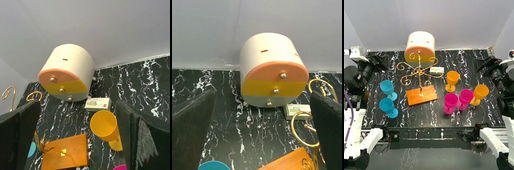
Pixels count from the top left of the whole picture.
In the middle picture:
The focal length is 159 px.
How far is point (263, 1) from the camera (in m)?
0.582
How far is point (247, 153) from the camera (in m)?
0.506
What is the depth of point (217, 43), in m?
0.660
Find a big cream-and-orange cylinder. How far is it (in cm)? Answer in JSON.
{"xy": [272, 70], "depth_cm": 48.0}
